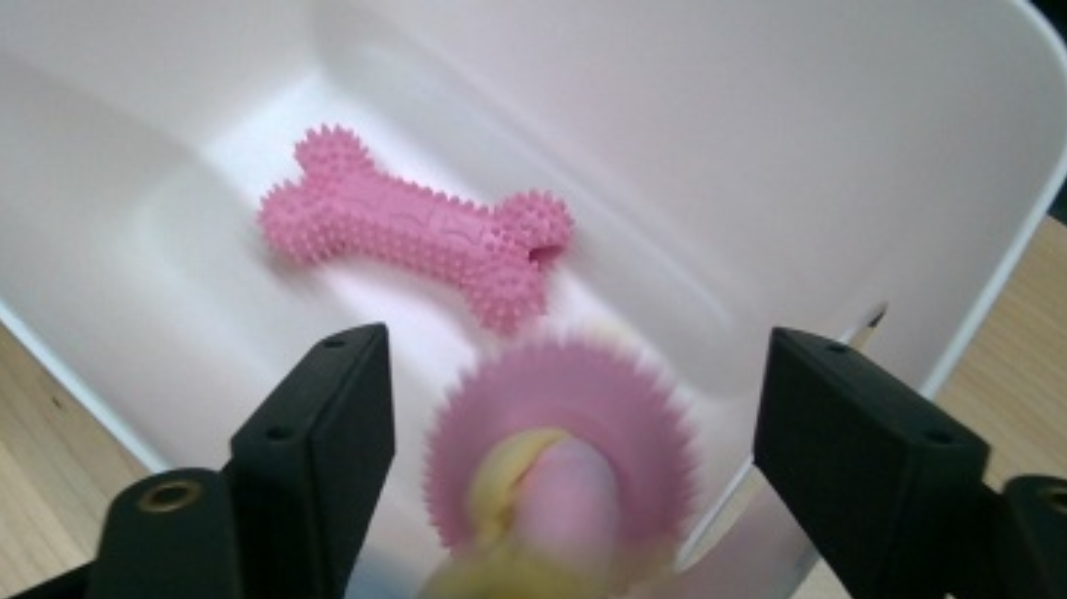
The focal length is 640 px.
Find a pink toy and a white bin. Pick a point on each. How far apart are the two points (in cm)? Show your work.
Pink toy: pixel (352, 208), depth ≈ 23.8 cm
White bin: pixel (802, 153), depth ≈ 19.2 cm
Difference in the image plane ≈ 14.9 cm
Depth difference = 23.8 − 19.2 = 4.6 cm
Total distance = √(difference in the image plane² + depth difference²) = √(14.9² + 4.6²) = 15.6 cm
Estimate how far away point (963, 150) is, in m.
0.149
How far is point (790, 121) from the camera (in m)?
0.189
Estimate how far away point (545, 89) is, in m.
0.255
